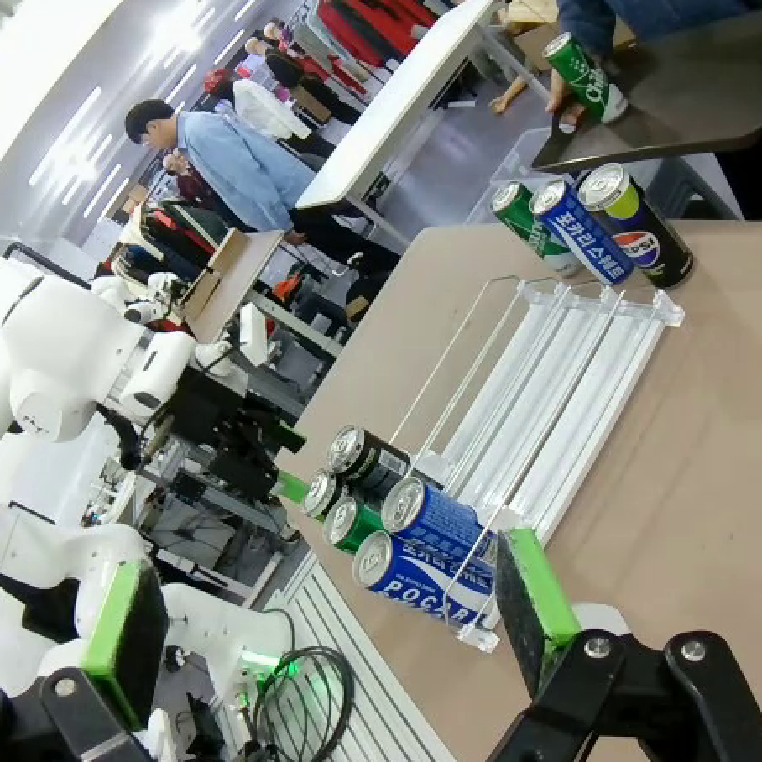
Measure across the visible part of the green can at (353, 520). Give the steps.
Physical size: about 5.3 cm
Endpoints: (327, 541), (370, 508)
Apparent size = sqrt((370 - 327)^2 + (541 - 508)^2) = 54 px
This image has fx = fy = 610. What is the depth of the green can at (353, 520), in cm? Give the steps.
Depth = focal length * physical size / apparent size = 610 * 5.3 / 54 = 59.9 cm
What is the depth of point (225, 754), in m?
0.969
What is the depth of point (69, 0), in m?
3.197
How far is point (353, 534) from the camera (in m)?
0.568
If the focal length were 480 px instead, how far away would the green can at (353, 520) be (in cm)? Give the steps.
Depth = focal length * physical size / apparent size = 480 * 5.3 / 54 = 47.1 cm
